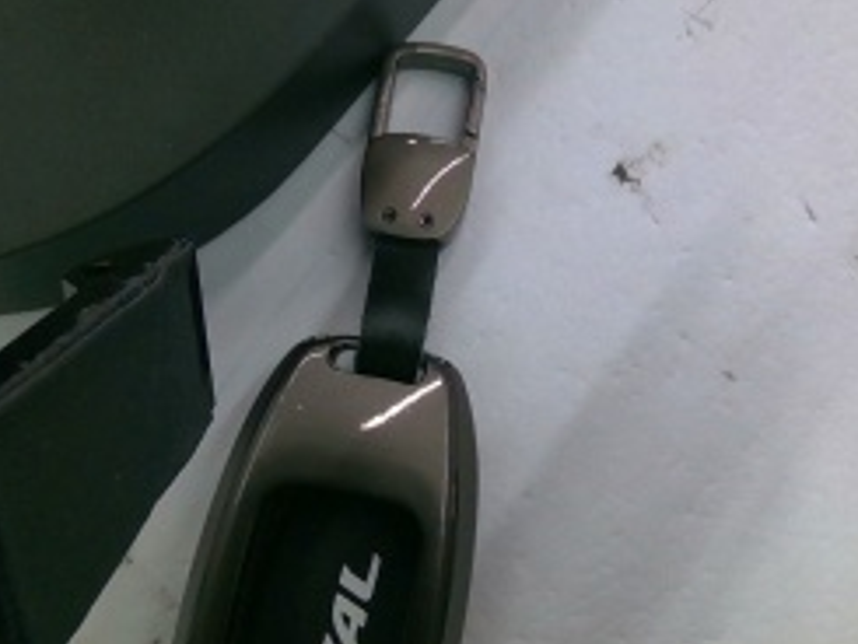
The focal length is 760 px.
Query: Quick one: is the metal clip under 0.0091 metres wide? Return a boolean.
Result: false
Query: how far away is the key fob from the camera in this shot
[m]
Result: approximately 0.117 metres
